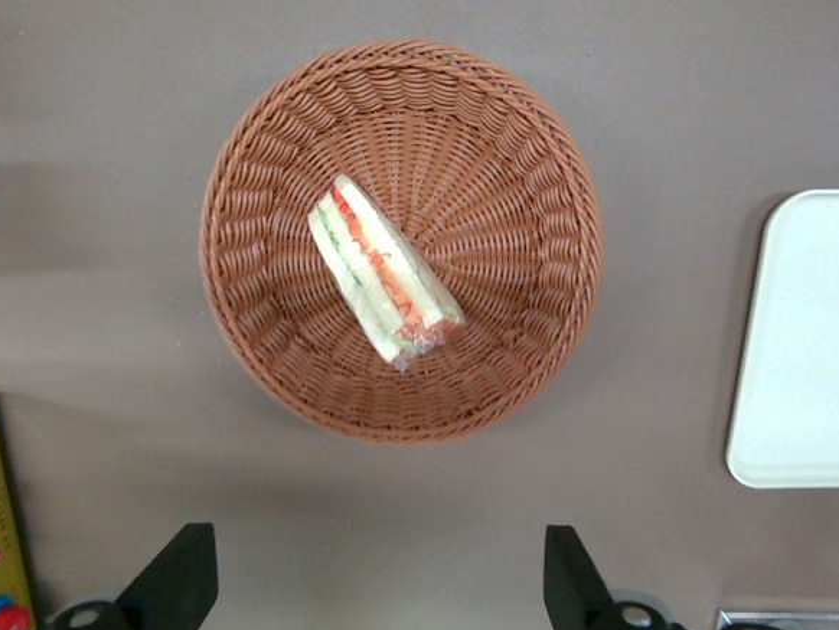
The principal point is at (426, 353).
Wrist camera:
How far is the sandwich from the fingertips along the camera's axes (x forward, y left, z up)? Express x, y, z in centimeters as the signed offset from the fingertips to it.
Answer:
19.7, 1.6, 9.4
